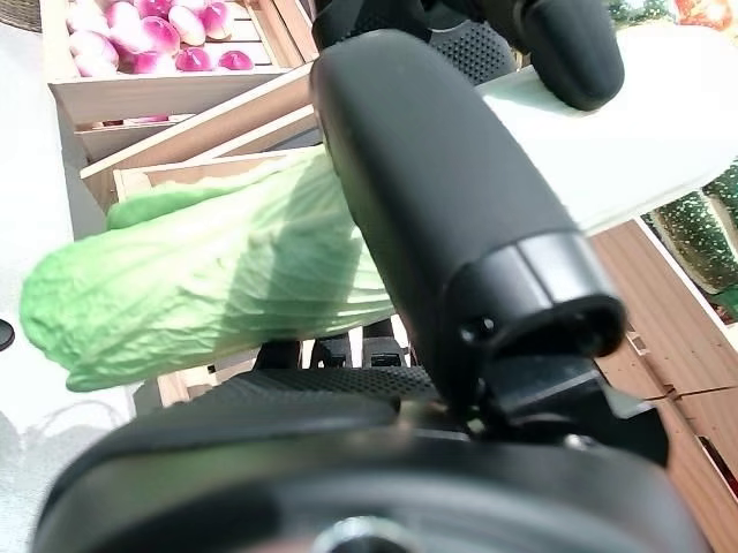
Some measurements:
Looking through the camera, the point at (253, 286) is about 106 millimetres away.
